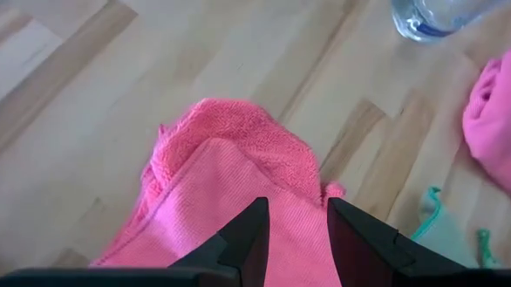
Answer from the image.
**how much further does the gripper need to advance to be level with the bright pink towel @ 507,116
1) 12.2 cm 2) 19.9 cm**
2

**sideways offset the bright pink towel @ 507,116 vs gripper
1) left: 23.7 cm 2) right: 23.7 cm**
2

